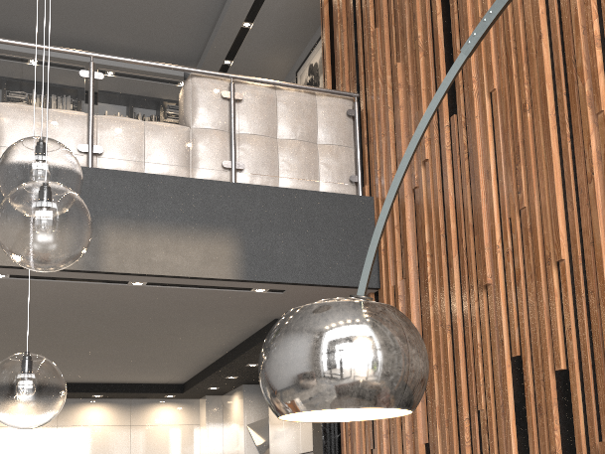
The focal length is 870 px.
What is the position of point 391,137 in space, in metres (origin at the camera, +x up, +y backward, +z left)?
(0.54, -5.41, -0.55)

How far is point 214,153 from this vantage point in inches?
213

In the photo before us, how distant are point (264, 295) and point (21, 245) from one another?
3325 millimetres

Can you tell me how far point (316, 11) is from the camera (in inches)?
324

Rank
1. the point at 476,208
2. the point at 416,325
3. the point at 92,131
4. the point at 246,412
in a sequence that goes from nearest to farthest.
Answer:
the point at 476,208 → the point at 416,325 → the point at 92,131 → the point at 246,412

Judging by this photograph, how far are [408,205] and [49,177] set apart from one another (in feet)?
9.37

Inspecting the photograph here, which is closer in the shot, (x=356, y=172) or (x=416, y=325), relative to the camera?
(x=416, y=325)

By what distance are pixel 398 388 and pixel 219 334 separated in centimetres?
527

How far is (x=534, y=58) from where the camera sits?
156 inches

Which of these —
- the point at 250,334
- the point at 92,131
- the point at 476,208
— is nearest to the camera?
the point at 476,208

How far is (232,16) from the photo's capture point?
832 centimetres

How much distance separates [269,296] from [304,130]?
3.54 ft

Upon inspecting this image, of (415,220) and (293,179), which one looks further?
(293,179)

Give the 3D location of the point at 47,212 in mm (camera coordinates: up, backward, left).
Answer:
(32, -2248, 633)

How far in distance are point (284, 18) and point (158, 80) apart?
317 centimetres

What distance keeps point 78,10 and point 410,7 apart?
4.31 meters

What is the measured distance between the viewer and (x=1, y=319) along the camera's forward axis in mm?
5958

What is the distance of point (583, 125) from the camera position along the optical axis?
11.6 ft

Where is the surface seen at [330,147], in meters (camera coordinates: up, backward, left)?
(0.50, -5.70, -0.18)

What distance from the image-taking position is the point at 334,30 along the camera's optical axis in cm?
658

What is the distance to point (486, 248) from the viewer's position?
165 inches

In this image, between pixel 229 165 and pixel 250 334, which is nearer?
pixel 229 165

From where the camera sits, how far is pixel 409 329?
5.07ft
